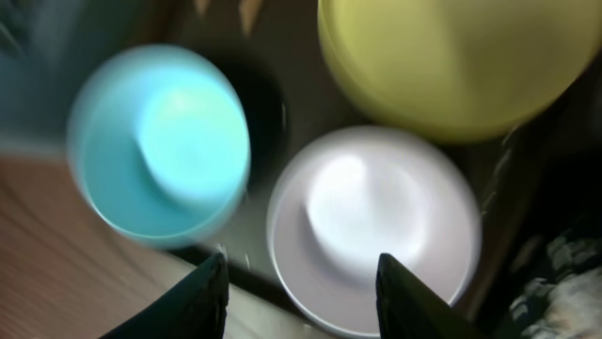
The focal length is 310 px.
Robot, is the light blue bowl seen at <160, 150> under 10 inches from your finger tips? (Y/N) Y.
